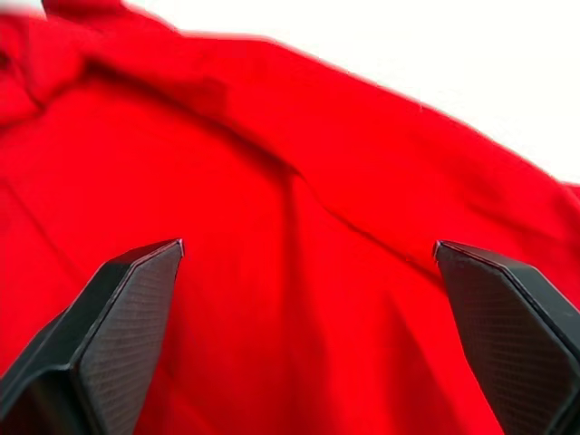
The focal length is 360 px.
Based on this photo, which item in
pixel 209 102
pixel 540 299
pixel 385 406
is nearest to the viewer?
pixel 540 299

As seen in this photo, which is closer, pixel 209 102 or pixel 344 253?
pixel 344 253

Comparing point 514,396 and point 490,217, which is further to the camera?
point 490,217

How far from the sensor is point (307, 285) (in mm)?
125

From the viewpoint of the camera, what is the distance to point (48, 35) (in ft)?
0.695

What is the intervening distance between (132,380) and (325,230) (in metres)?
0.090

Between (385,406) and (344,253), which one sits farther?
(344,253)

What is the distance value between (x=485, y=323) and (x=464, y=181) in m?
0.093

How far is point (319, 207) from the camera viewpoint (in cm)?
15.0

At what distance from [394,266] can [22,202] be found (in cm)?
16.6

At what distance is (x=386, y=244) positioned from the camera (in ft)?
0.458

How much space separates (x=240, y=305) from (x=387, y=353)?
0.049 m

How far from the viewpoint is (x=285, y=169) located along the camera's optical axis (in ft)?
0.535

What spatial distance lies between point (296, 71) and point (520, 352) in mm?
175

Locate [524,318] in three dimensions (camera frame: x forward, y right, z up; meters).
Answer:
(0.064, 0.043, -0.019)

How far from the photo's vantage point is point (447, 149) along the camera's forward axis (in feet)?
0.531

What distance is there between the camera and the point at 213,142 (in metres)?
0.180

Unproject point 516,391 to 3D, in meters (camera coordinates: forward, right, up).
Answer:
(0.066, 0.043, -0.034)

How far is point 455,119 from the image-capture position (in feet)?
0.551

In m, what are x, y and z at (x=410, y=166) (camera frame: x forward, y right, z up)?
(0.164, 0.056, 0.022)

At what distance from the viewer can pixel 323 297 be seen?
0.121 metres

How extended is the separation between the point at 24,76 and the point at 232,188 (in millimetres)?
159

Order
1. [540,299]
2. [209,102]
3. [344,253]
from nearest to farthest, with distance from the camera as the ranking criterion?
[540,299]
[344,253]
[209,102]
